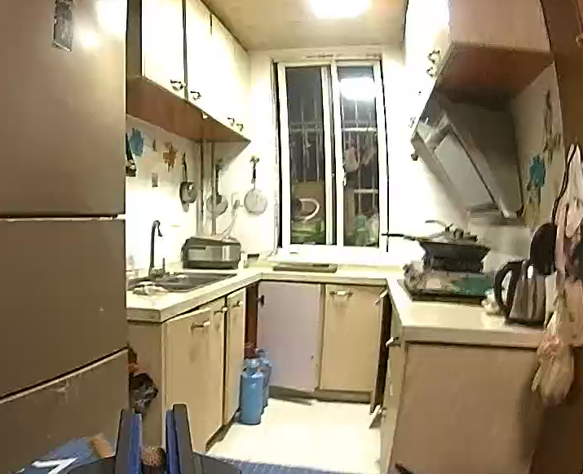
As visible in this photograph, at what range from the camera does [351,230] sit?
11.723ft

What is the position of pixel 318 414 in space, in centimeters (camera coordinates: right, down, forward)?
(19.1, 101.8, 283.4)

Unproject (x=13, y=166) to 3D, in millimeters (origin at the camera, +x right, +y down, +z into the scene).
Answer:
(-510, -145, 834)

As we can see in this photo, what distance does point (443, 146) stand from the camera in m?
2.508

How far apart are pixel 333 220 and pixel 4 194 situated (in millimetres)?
2886

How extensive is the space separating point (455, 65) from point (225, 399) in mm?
1819

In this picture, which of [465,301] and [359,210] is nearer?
[465,301]

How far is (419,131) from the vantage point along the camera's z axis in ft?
9.170

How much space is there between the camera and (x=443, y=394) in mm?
1489

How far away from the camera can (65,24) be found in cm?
96.4

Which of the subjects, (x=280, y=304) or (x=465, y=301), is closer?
(x=465, y=301)

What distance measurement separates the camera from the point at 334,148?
3564 millimetres

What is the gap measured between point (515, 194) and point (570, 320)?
35.01 inches

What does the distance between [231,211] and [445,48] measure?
2.209 metres

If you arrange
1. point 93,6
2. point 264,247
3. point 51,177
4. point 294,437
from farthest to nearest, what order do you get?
1. point 264,247
2. point 294,437
3. point 93,6
4. point 51,177

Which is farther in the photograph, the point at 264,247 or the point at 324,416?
the point at 264,247

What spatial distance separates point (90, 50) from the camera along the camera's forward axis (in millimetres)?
1060

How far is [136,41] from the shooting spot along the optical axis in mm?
1830

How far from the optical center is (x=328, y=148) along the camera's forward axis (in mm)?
3566

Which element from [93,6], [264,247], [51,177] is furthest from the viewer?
[264,247]

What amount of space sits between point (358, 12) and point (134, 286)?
80.15 inches

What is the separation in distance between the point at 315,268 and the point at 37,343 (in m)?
2.386

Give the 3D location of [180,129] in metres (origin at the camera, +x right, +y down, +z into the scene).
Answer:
(-0.647, -0.658, 2.954)
